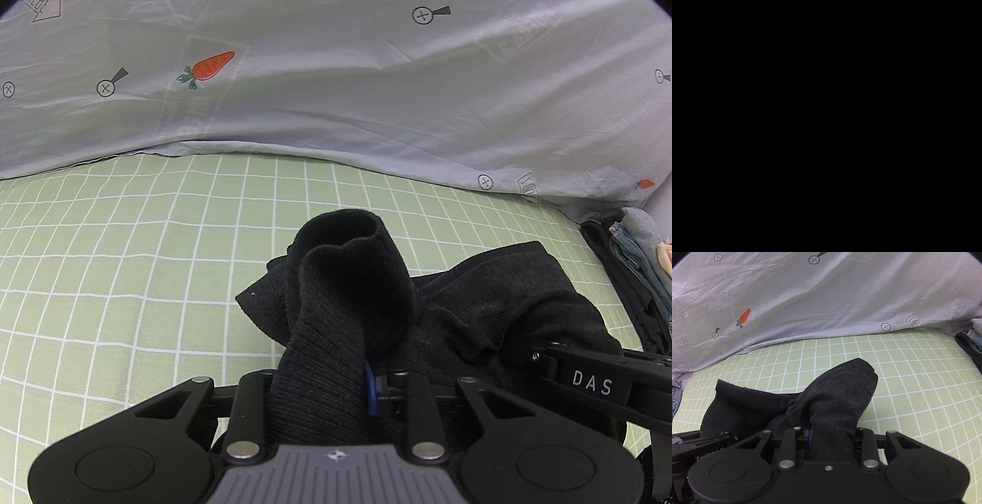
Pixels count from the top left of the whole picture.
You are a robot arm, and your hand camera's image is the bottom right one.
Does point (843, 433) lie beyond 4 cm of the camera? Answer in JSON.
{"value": true}
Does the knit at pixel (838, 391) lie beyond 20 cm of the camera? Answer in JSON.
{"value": false}
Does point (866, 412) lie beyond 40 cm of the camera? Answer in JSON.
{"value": false}
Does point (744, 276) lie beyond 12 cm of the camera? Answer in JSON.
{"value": true}
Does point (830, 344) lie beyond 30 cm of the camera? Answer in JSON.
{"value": true}
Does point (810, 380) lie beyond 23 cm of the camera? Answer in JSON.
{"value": true}
